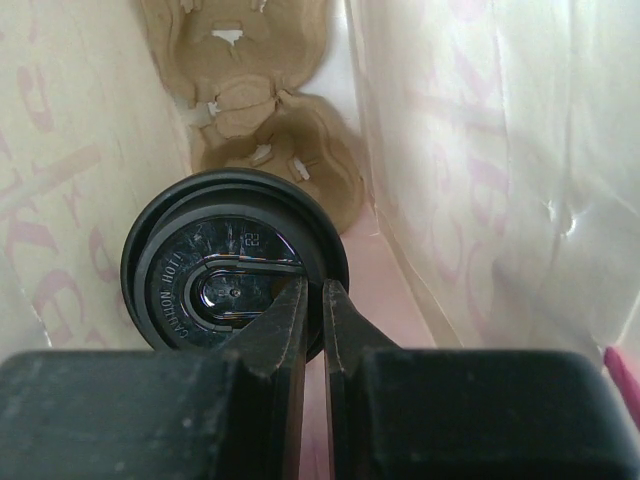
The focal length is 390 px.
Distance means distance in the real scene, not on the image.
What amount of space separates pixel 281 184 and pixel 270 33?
0.476 ft

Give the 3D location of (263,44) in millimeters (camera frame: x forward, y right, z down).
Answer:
(245, -37, -123)

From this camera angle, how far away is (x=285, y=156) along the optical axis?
0.280 m

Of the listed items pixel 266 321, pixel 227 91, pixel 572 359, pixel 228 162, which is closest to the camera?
pixel 572 359

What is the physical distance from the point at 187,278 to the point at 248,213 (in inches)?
1.29

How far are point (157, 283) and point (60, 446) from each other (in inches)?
4.74

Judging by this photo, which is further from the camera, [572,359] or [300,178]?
[300,178]

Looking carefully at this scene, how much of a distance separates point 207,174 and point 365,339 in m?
0.091

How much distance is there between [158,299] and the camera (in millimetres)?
143

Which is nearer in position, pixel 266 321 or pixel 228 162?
pixel 266 321

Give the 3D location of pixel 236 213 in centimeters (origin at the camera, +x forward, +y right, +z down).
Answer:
(13.7, -3.0, -0.9)

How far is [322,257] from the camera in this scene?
0.149m

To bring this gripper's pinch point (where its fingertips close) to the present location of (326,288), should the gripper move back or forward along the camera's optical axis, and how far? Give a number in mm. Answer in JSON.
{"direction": "back", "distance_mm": 22}

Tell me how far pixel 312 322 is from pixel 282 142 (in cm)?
16.6

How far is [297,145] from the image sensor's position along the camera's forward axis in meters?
0.276

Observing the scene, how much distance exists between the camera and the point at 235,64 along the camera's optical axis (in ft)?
0.809

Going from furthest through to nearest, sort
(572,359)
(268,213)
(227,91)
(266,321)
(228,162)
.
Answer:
(228,162) → (227,91) → (268,213) → (266,321) → (572,359)

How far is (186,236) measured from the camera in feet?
0.455

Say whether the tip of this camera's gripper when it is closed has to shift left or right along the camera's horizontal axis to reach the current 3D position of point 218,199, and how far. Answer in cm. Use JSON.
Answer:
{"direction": "left", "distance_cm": 3.4}

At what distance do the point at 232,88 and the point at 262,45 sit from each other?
33mm

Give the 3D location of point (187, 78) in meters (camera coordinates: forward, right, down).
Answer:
(0.246, -0.085, -0.102)

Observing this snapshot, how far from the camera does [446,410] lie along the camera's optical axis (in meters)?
0.031

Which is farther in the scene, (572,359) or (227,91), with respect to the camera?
(227,91)

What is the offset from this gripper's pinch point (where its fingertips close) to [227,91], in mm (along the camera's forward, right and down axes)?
(104, -58, -114)

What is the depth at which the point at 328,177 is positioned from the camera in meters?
0.279

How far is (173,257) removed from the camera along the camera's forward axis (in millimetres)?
140

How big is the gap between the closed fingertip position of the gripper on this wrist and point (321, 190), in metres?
0.143
